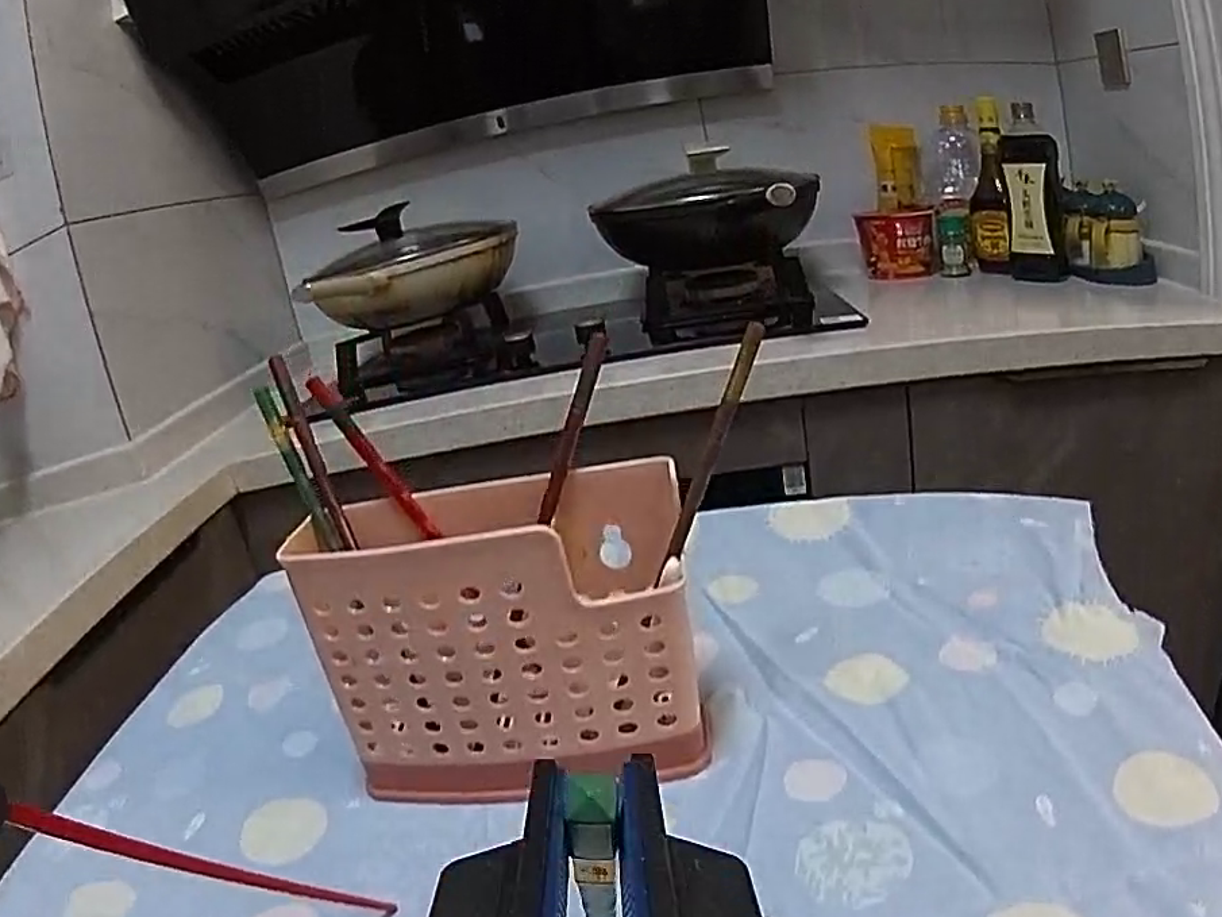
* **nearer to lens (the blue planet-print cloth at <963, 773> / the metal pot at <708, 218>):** blue planet-print cloth
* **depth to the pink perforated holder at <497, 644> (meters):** 0.38
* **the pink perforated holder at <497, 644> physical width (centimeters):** 18
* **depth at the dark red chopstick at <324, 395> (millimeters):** 395
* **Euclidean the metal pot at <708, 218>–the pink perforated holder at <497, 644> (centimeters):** 79
